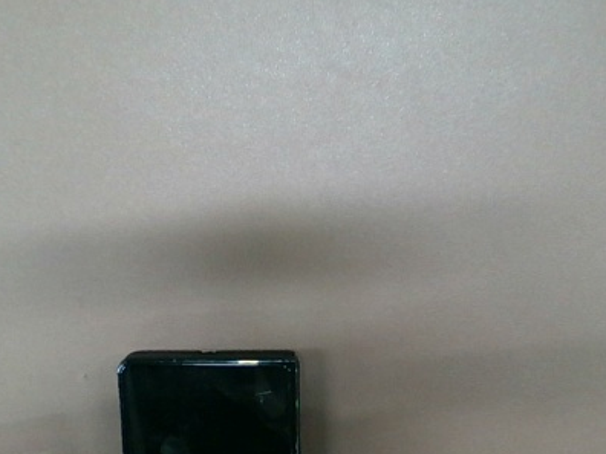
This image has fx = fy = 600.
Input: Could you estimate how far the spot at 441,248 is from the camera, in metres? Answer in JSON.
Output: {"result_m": 0.231}
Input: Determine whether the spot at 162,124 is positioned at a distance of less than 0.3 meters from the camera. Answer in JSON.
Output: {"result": true}
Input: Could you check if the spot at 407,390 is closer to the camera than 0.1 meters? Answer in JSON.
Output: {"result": false}
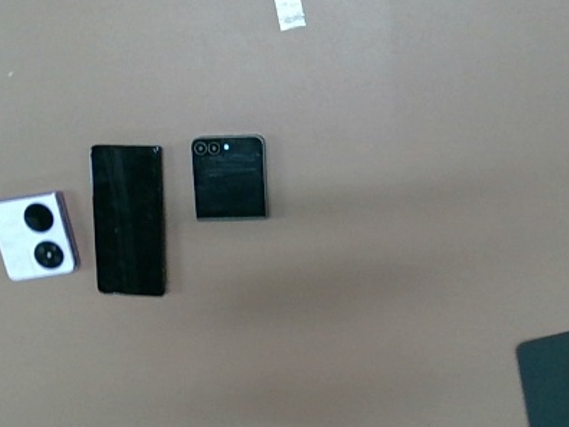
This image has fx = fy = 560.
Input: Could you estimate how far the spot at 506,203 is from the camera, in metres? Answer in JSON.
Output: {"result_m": 0.554}
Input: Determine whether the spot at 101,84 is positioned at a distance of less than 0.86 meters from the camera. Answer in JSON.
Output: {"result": true}
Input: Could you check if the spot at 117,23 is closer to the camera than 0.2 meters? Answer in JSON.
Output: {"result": false}
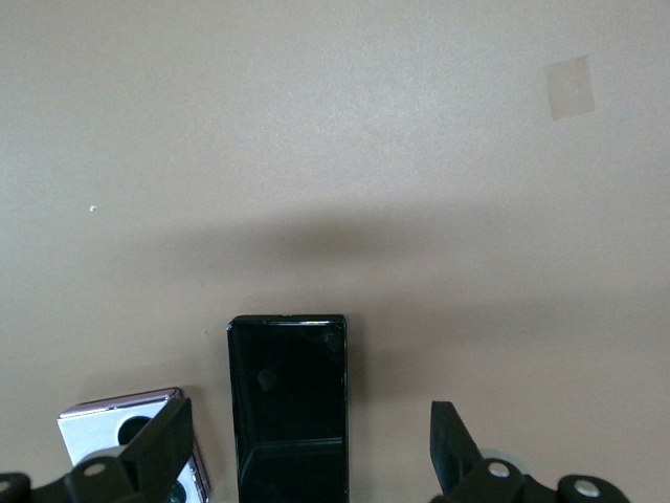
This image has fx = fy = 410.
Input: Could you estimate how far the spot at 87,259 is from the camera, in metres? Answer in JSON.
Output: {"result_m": 0.243}
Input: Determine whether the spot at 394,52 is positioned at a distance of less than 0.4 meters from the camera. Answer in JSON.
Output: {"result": true}
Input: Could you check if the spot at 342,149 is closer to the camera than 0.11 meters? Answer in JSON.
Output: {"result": false}
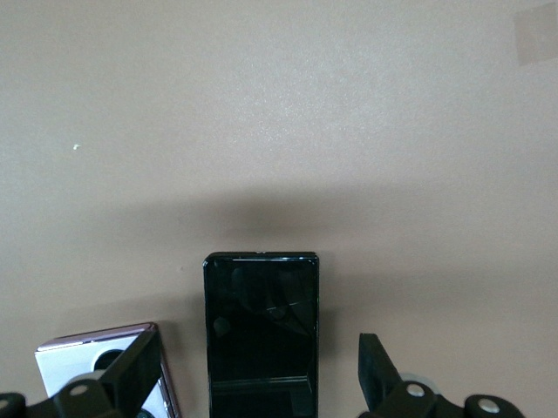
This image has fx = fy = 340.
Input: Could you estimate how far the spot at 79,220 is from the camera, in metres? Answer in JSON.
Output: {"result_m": 0.212}
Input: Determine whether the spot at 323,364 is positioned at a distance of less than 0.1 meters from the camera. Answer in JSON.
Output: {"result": false}
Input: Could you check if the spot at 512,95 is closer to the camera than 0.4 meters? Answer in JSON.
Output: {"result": true}
